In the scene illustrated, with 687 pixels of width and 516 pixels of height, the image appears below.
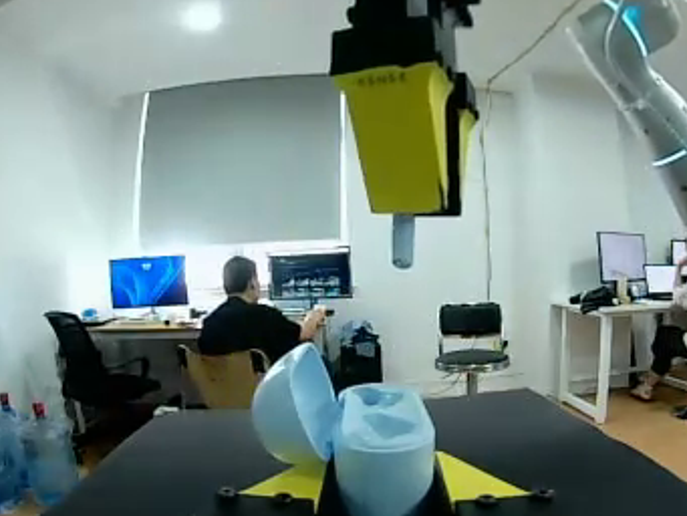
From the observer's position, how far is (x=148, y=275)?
2.688 metres

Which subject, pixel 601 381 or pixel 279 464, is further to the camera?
pixel 601 381

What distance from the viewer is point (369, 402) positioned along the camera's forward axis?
0.355 feet

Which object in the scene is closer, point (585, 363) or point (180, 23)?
point (180, 23)

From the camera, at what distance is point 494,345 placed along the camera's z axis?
216.7cm

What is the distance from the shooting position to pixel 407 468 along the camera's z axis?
88 mm

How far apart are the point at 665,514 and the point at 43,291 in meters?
2.851

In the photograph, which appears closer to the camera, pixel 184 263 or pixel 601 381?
pixel 601 381

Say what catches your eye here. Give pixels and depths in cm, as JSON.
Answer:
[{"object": "earbud", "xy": [403, 236], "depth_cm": 12.3}, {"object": "case", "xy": [353, 448], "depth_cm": 9.0}]

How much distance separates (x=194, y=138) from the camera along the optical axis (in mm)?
2964

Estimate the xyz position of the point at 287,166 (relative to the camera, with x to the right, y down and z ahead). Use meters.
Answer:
(-0.402, -0.648, 2.938)

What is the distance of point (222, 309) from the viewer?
1823 millimetres

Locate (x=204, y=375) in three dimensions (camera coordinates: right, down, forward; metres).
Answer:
(-0.586, 0.477, 1.653)

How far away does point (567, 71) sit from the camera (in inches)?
106.20

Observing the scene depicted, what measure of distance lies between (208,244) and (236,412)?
93.51 inches

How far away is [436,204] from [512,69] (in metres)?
3.242

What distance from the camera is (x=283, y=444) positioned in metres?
0.099

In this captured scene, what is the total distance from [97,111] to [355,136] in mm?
3408
